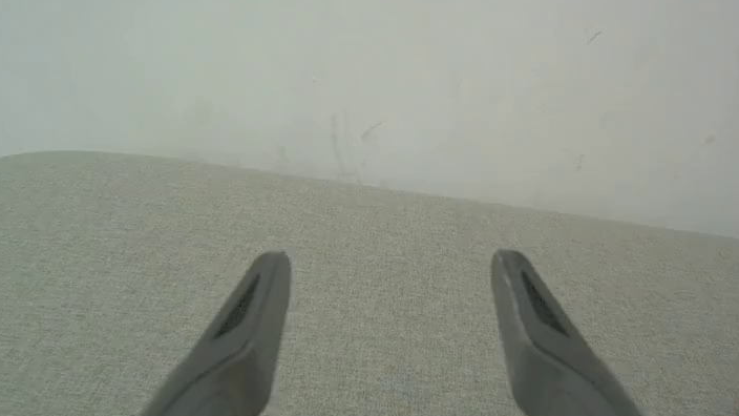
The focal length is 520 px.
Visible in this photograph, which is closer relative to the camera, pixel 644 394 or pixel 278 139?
pixel 644 394

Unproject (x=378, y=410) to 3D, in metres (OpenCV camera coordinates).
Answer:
(0.004, 0.090, 0.234)

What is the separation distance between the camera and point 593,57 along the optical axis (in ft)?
1.592

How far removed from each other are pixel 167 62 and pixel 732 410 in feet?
1.820

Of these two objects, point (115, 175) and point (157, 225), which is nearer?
point (157, 225)

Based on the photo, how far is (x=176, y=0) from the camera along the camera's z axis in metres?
0.512

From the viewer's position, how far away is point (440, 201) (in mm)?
421

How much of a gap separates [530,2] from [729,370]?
13.65 inches

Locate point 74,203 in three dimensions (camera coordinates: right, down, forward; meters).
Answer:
(-0.208, -0.003, 0.380)

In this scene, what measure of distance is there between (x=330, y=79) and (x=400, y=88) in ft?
0.239

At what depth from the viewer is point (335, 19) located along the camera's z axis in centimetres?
50.0

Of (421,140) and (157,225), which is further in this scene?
(421,140)

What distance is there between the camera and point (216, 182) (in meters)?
0.423

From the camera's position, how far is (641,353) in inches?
10.71

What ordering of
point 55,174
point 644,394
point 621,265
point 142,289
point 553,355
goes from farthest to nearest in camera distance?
point 55,174, point 621,265, point 142,289, point 644,394, point 553,355

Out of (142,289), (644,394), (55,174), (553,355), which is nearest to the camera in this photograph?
(553,355)

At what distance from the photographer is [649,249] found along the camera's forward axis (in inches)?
14.54

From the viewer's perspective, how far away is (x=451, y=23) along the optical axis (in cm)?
48.7

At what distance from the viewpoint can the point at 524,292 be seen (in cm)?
8.8

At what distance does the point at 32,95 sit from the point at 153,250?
1.249 ft

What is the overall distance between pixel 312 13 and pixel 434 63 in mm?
128

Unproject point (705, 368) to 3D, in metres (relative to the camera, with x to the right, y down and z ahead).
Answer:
(0.180, 0.086, 0.265)
